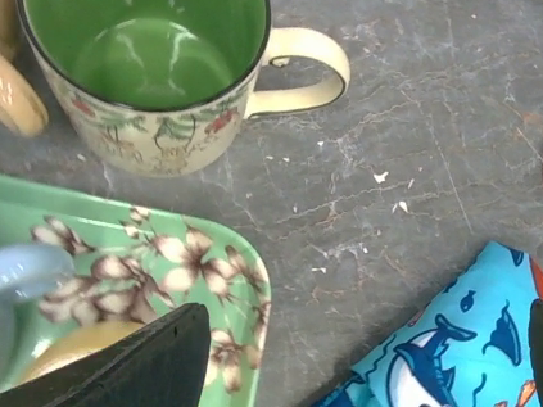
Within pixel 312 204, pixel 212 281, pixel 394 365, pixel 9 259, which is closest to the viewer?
pixel 9 259

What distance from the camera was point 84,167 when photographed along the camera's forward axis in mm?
345

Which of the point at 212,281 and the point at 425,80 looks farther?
the point at 425,80

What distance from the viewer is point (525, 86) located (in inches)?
16.15

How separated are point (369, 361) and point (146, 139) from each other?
0.17m

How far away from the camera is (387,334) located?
0.35 m

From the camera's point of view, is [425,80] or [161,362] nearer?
[161,362]

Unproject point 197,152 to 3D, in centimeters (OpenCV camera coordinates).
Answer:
(-3.8, -2.7, 31.2)

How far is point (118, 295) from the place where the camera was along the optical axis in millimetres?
328

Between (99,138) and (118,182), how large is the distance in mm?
58

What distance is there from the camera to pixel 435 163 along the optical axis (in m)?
0.38

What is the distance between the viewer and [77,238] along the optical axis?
1.089ft

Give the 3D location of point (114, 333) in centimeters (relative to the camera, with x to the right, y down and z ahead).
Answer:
(-8.1, 6.9, 30.6)

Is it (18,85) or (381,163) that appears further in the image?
(381,163)

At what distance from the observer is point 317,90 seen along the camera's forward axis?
1.089 feet

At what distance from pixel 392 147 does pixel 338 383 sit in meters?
0.16

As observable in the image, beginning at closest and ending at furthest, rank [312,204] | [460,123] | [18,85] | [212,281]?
1. [18,85]
2. [212,281]
3. [312,204]
4. [460,123]

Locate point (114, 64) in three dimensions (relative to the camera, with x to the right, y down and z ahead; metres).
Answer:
(-0.089, -0.080, 0.353)

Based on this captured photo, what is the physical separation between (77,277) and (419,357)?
0.20 m

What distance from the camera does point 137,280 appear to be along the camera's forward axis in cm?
33.2

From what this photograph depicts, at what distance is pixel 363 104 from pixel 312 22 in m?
0.07

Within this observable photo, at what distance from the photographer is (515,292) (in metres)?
0.33

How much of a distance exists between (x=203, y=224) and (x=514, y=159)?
0.764ft
